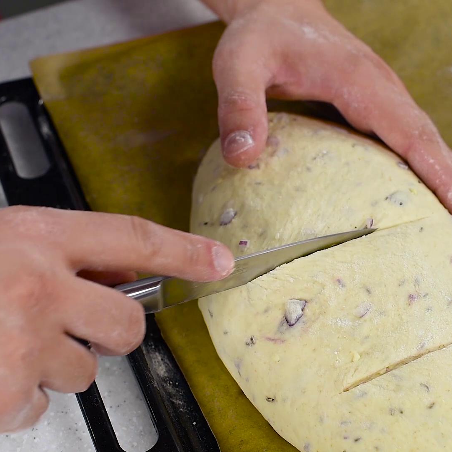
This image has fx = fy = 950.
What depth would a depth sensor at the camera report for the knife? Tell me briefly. Around 0.508 metres.
